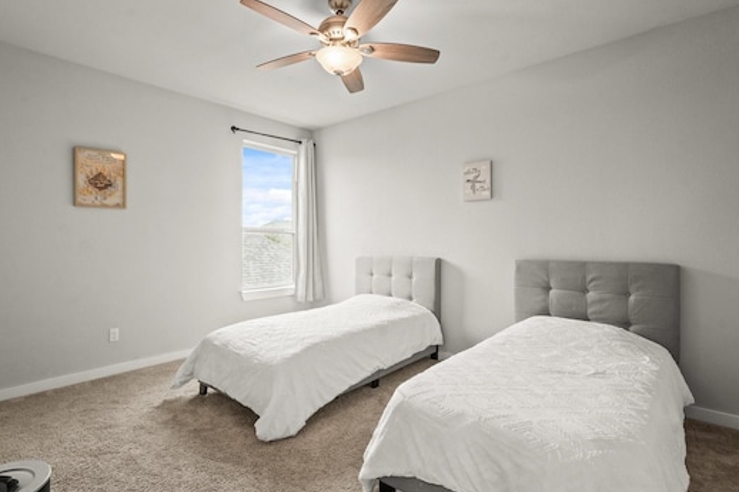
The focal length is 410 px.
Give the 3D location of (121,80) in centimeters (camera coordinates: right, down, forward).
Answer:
(-217, -145, 350)

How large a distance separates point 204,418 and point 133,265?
1.70 m

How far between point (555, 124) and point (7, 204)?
4.20 m

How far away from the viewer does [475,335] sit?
3.72 m

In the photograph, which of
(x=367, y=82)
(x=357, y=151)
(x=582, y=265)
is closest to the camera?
(x=582, y=265)

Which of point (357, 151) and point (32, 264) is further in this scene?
point (357, 151)

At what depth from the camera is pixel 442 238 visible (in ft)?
12.9

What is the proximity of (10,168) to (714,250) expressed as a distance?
487 cm

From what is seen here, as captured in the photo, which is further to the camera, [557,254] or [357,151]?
[357,151]

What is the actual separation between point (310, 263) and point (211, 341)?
210 centimetres

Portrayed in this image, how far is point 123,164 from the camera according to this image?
3.51 m

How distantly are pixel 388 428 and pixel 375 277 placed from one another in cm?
258

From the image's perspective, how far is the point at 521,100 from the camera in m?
3.41

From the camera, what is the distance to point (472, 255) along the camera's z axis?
372 centimetres

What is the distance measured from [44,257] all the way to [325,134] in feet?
10.2

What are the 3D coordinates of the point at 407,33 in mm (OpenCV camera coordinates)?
(256, -1455, 2773)

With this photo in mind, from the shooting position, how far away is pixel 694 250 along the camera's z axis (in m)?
2.67

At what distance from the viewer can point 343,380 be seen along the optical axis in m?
2.81

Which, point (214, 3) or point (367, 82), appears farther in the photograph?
point (367, 82)

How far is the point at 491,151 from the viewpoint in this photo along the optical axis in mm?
3601

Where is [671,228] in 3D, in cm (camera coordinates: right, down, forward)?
(201, -12, 275)

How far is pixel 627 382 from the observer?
6.35 ft

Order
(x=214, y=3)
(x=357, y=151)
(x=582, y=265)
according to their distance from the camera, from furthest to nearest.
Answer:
(x=357, y=151), (x=582, y=265), (x=214, y=3)
